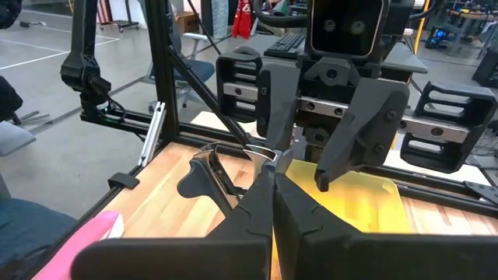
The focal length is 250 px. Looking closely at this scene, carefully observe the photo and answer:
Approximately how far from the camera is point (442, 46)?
521.8cm

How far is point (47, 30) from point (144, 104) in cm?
405.0

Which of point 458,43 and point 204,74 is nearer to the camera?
point 204,74

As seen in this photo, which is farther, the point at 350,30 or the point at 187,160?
the point at 187,160

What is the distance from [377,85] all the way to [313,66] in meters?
0.05

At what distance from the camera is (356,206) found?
0.49 m

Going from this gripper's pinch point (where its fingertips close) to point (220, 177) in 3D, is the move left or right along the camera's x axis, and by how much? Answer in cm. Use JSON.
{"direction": "left", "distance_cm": 2.8}

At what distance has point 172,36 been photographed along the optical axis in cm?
51.2

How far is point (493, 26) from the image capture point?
4.55 m

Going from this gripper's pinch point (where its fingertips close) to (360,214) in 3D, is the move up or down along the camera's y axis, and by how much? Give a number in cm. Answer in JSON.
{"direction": "down", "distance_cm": 12.0}

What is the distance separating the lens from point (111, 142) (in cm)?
197.4

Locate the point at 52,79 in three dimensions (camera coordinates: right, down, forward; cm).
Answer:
(-227.4, -72.5, 291.7)

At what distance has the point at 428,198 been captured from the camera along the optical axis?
0.51 meters

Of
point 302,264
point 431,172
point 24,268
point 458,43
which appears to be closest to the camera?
point 302,264

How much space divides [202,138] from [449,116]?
21.18 inches

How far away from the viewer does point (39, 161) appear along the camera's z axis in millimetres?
1748

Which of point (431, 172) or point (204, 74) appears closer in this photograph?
point (431, 172)

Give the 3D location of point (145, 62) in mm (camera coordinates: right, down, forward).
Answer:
(-1427, -1117, 3545)

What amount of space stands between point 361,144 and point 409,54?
1.07m

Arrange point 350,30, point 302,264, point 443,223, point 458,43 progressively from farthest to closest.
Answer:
point 458,43 > point 443,223 > point 350,30 > point 302,264

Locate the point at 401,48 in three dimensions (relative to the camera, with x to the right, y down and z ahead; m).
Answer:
(0.652, -0.393, 1.053)

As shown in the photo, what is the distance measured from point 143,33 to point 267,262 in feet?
18.91

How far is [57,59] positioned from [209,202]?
418.0 centimetres

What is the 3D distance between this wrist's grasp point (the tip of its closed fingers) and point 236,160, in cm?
48.6

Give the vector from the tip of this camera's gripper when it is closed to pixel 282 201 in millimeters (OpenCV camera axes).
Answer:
(1, 0, -29)

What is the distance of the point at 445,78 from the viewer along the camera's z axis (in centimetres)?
376.1

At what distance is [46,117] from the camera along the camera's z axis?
2.23 meters
